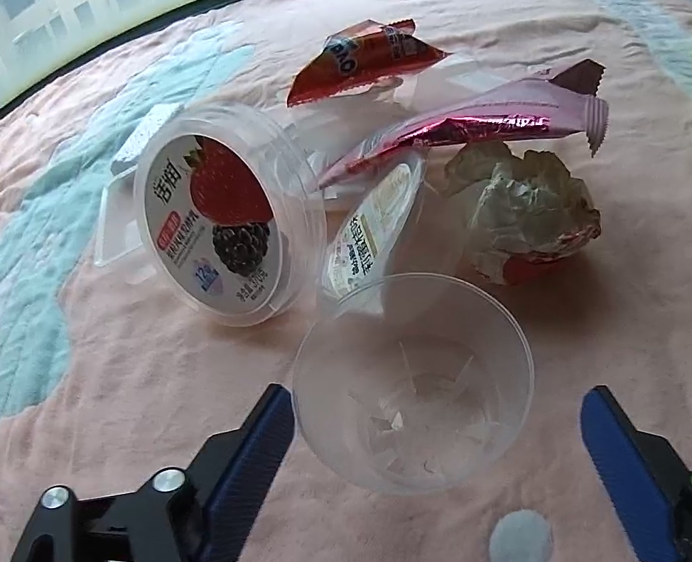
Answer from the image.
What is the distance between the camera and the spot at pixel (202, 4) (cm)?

56.9 centimetres.

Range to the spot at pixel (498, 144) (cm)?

14.1 centimetres.

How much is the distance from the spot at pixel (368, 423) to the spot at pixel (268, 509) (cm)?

5.0 centimetres.

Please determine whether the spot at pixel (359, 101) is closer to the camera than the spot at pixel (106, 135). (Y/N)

Y.

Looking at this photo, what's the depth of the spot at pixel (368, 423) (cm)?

15.3 centimetres.

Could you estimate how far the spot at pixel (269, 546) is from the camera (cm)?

13.3 centimetres.

